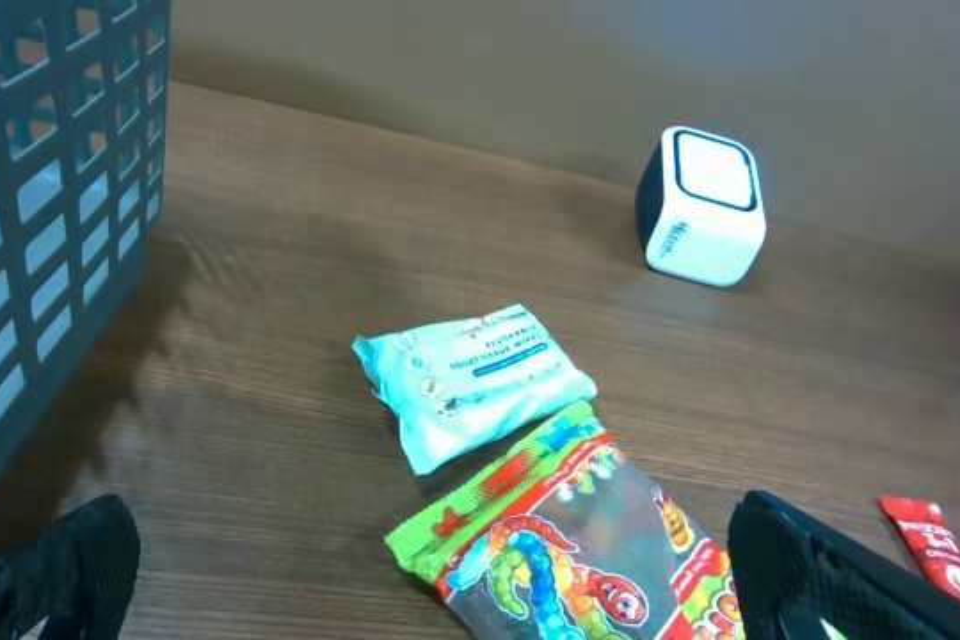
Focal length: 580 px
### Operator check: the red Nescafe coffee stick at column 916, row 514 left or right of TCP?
Right

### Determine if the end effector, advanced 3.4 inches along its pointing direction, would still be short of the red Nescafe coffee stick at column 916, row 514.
Yes

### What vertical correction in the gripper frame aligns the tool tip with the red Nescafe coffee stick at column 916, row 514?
Down by 6.9 inches

